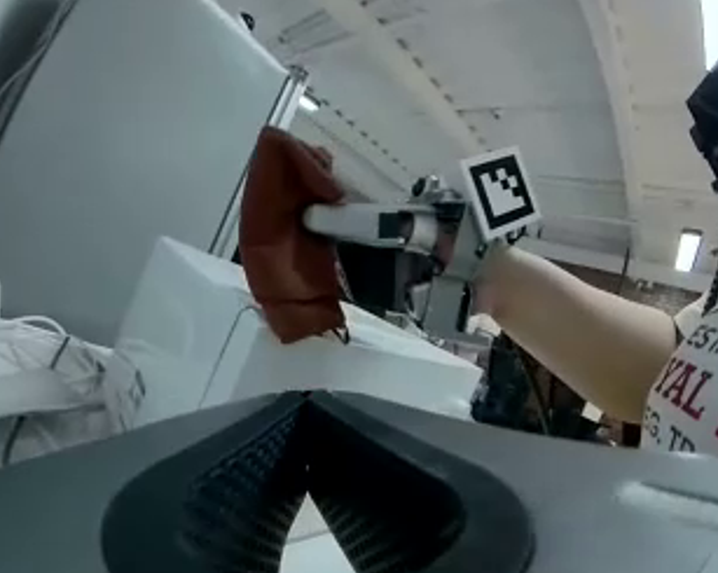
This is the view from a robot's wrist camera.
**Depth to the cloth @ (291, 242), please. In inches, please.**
The cloth @ (291, 242) sits about 10.3 inches away.

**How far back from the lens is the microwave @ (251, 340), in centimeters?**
It's roughly 24.9 centimeters from the lens.

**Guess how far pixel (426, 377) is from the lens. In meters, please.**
Approximately 0.452 meters.

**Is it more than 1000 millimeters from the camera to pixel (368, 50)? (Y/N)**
Y

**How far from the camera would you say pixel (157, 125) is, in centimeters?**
It's about 56.4 centimeters away.

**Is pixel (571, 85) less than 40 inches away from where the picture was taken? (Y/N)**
N

